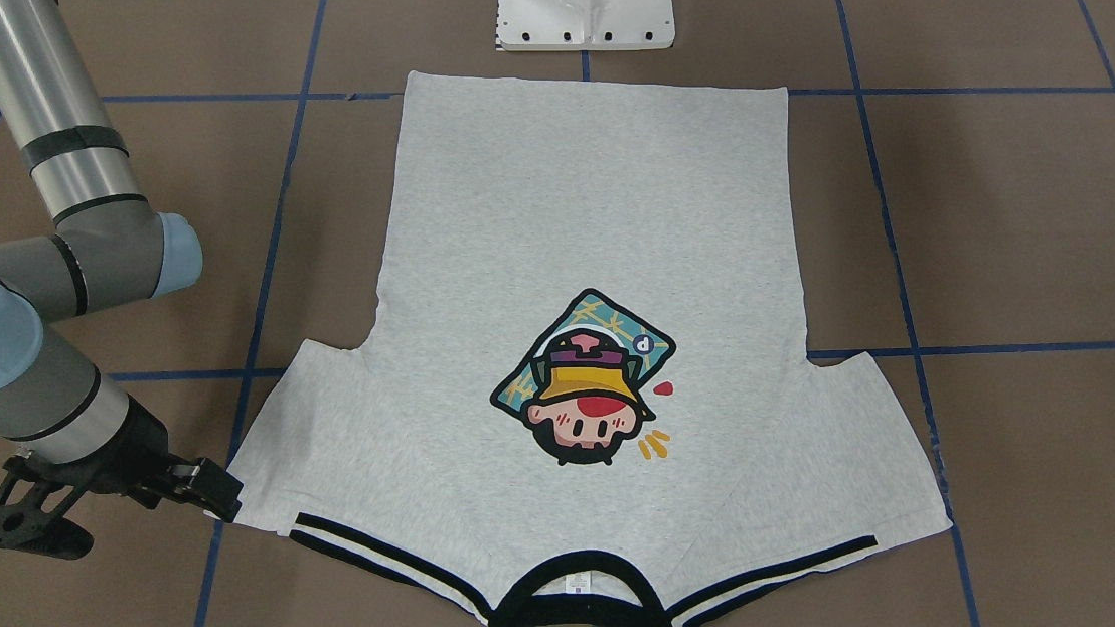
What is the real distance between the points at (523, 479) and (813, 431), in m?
0.337
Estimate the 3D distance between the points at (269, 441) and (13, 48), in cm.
44.3
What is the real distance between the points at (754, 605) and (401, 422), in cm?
43.4
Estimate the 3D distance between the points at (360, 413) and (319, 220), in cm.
26.5
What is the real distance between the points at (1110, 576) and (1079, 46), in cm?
77.4
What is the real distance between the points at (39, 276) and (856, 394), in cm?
80.5
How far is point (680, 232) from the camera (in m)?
0.915
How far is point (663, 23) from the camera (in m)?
1.046
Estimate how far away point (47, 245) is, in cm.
58.4
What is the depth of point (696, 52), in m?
1.043
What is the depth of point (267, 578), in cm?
72.4
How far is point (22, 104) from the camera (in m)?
0.614
